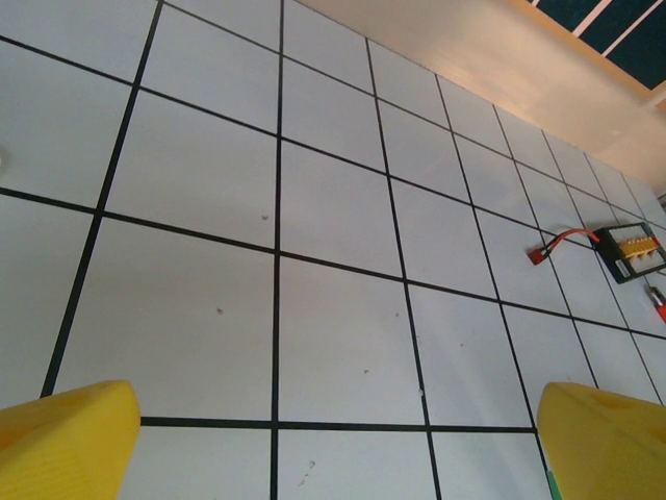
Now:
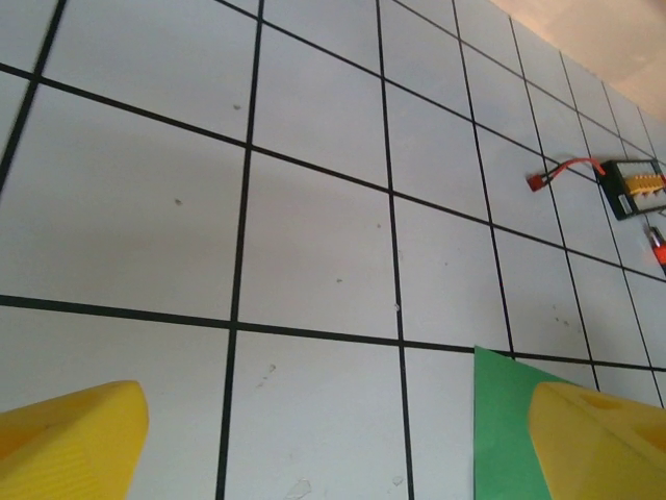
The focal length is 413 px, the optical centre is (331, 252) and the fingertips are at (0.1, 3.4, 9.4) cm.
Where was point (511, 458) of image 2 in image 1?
out of view
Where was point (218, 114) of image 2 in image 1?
[249, 226]
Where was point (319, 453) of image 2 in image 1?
out of view
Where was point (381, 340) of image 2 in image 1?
[409, 427]
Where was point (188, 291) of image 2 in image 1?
[232, 394]
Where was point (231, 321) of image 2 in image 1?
[272, 420]
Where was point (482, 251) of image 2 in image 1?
[494, 329]
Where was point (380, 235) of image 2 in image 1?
[399, 324]
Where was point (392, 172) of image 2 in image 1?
[405, 262]
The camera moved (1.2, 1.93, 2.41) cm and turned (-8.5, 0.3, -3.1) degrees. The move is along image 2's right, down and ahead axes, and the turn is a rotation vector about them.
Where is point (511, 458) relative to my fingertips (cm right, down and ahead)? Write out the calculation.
Match in image 1: out of view, so can't triangulate
Depth ≈ 25.2 cm
Right of the camera ≈ 11.2 cm
Down from the camera ≈ 12.7 cm
From the fingertips = (right, down, depth) - fingertips = (11.2, 12.7, 25.2) - (0.1, 3.4, 9.4) = (11.1, 9.3, 15.8) cm
Between the fingers? no
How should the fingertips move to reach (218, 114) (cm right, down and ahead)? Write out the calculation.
Match in image 1: (249, 226)
Lens distortion: small
Without the rotation = (249, 226) rotated by (8.5, -0.3, 3.1) degrees = (248, 159)
Parallax in y = 159 - 114 = 45 px
Pixels from centre = 159 - 252 = -93 px
Depth = (focal length * move down - pixels from centre * move ahead) / parallax = (413 * 1.93 - (-93) * 2.41) / 45 = (797.09 - (-224.13)) / 45 = 1021.22 / 45 = 22.7 cm
Right of the camera = (x - centre x) * depth / focal length = (218 - 331) * 22.7 / 413 = -6.2 cm
Down from the camera = (y - centre y) * depth / focal length = (114 - 252) * 22.7 / 413 = -7.6 cm
From the fingertips = (right, down, depth) - fingertips = (-6.2, -7.6, 22.7) - (0.1, 3.4, 9.4) = (-6.3, -11.0, 13.3) cm
Between the fingers? no
